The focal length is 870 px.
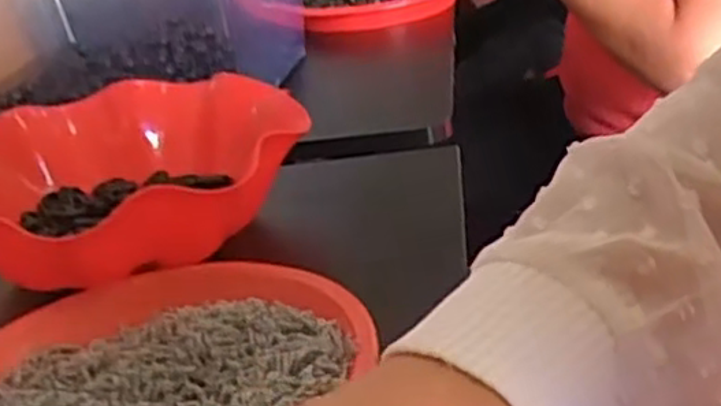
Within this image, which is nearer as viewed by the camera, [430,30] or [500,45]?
[430,30]

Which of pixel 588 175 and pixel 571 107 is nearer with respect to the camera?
pixel 588 175

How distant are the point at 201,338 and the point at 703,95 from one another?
0.24 meters

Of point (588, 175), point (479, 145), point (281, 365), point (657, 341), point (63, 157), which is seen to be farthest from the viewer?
point (479, 145)

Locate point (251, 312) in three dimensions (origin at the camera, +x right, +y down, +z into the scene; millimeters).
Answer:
(-49, 50, 403)

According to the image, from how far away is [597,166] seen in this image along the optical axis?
0.882 ft

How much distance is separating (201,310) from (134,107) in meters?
0.27

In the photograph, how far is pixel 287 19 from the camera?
1.00 meters

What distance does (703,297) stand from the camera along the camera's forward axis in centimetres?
23.8

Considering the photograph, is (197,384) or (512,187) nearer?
(197,384)

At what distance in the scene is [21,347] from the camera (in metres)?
0.43

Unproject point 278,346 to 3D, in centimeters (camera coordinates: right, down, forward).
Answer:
(-3.5, 6.2, 37.8)

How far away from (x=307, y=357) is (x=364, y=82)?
2.349ft

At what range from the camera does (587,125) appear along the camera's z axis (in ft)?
3.27

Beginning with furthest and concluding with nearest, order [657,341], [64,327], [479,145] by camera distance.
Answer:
[479,145] > [64,327] > [657,341]

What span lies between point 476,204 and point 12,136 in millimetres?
652

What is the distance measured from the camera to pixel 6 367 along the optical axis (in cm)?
41.8

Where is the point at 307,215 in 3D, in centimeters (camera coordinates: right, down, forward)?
(-3.5, 0.9, 60.4)

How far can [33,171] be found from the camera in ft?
1.98

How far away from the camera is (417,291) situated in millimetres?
615

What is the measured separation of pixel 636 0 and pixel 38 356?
25.00 inches

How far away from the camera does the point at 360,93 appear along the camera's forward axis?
1057mm

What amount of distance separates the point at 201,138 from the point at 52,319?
24.8 cm
